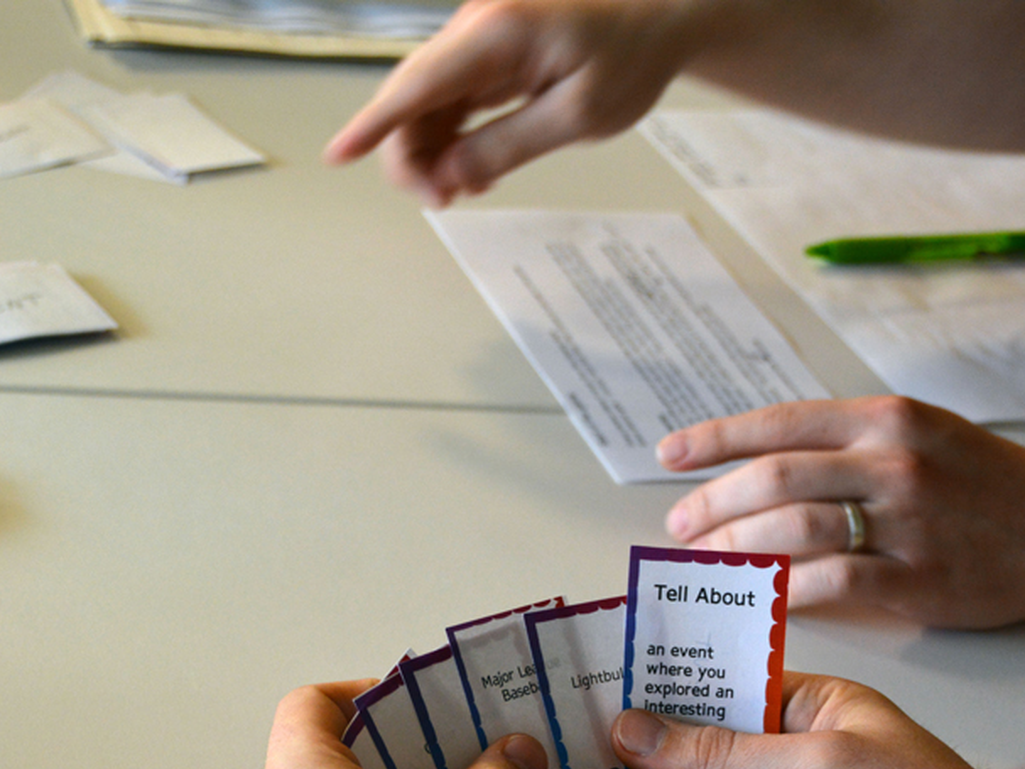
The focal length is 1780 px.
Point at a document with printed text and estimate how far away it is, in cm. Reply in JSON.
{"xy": [627, 325], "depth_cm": 81.0}
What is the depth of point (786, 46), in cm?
82.2
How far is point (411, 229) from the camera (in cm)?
86.3
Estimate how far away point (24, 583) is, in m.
0.635
